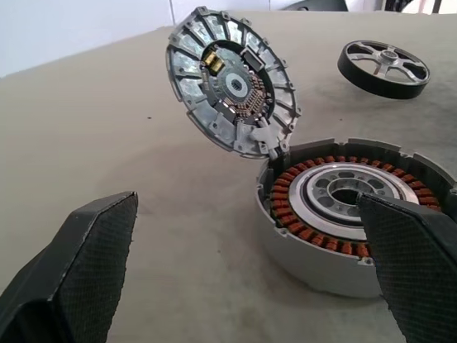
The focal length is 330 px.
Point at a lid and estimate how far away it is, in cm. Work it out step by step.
Location: (232, 83)
Edge pixels: (177, 26), (289, 143)
Size in the image = √((289 - 177)² + (143 - 26)²) = 162 px
True size ≈ 8.5 cm
Distance = focal length × true size / size in the image = 330 × 8.5 / 162 = 17.3 cm
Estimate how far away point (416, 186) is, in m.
0.152
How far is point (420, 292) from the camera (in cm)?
7.2
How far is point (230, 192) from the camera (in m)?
0.204
